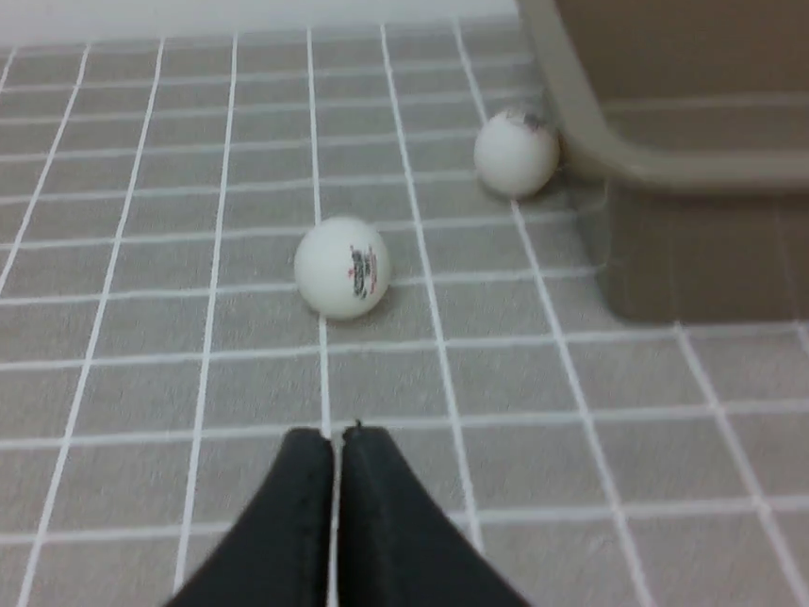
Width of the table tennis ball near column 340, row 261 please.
4.0cm
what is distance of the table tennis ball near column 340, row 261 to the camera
34.1cm
